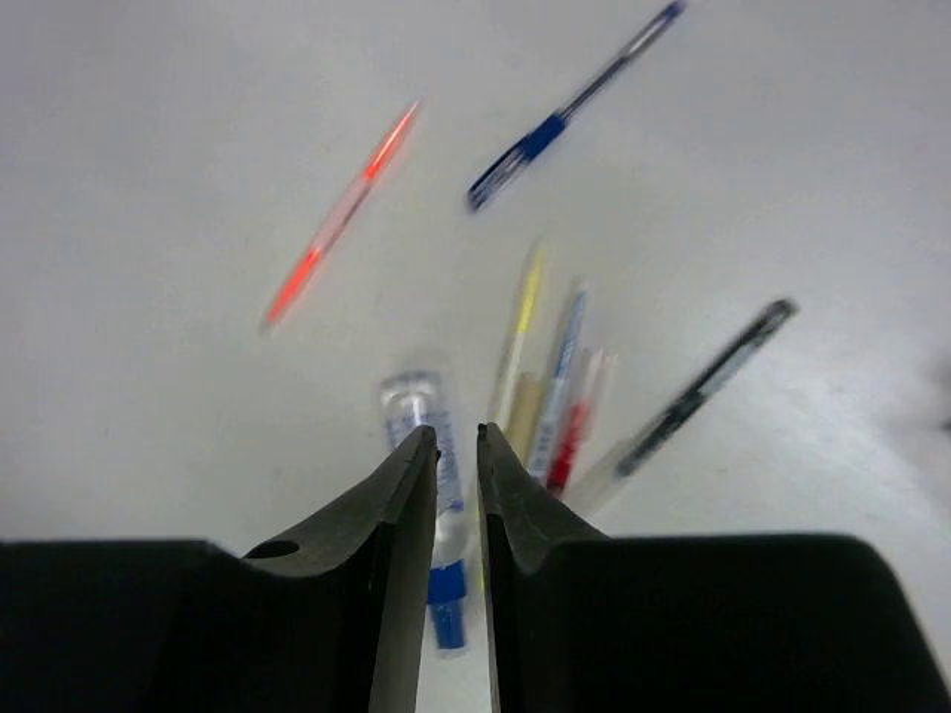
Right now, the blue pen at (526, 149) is 20.1 centimeters from the gripper tips.
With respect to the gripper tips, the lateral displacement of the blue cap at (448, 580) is 0.9 centimeters to the left.
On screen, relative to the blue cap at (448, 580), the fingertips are higher.
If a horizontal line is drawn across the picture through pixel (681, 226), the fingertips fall below it.
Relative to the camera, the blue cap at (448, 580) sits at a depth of 28.2 centimeters.
